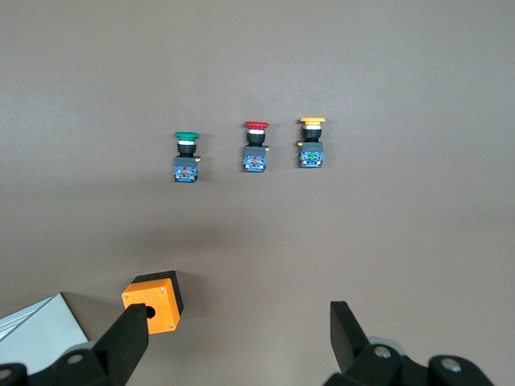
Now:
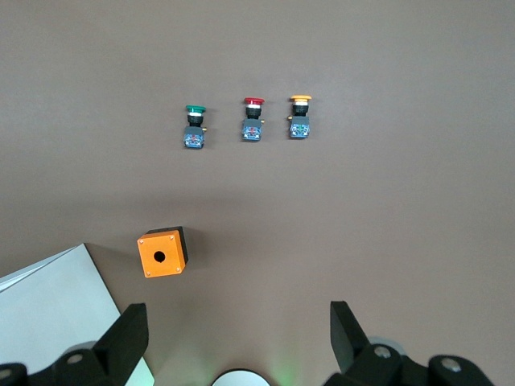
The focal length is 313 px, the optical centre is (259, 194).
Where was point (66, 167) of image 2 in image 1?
[35, 206]
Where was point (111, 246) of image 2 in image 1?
[92, 295]
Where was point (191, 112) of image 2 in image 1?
[181, 141]
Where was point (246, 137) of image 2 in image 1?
[248, 168]
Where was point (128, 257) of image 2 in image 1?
[113, 307]
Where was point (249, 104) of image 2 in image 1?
[251, 130]
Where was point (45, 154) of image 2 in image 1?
[9, 192]
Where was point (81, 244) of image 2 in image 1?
[58, 295]
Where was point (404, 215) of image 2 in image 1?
[433, 252]
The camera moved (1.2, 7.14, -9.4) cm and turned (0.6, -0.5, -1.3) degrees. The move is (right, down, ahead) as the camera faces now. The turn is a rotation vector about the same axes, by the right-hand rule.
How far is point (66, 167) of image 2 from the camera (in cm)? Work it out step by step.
Same point in image 1: (35, 206)
Lens distortion: small
Without the rotation = (35, 206) rotated by (-0.6, 0.5, 1.3) degrees = (39, 204)
Disparity in y = 204 - 167 = 37 px
Pixels from centre = 204 - 194 = 10 px
Depth = (focal length * move down - pixels from centre * move ahead) / disparity = (313 * 7.14 - 10 * (-9.4)) / 37 = (2234.82 - (-94)) / 37 = 2328.82 / 37 = 62.9 cm
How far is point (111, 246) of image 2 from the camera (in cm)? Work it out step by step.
Same point in image 1: (92, 295)
Lens distortion: small
Without the rotation = (92, 295) rotated by (-0.6, 0.5, 1.3) degrees = (93, 294)
Disparity in y = 294 - 246 = 48 px
Pixels from centre = 294 - 194 = 100 px
Depth = (focal length * move down - pixels from centre * move ahead) / disparity = (313 * 7.14 - 100 * (-9.4)) / 48 = (2234.82 - (-940)) / 48 = 3174.82 / 48 = 66.1 cm
